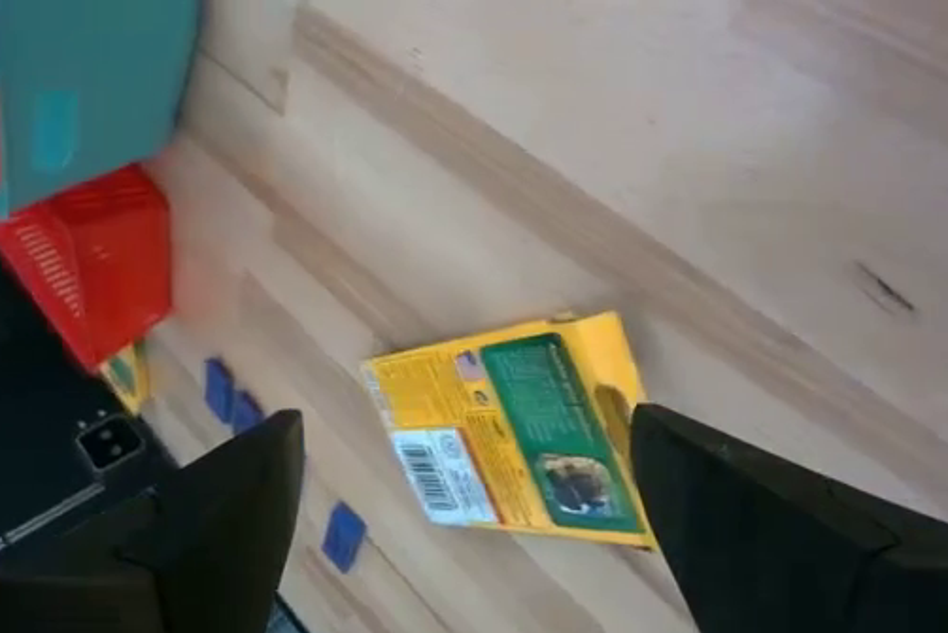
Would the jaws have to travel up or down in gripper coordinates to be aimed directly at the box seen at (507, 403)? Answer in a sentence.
The gripper should go down.
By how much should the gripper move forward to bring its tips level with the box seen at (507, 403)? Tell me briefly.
Close to 0.070 meters.
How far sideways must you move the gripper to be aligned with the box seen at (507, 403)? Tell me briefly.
Estimate: 0.015 meters right.
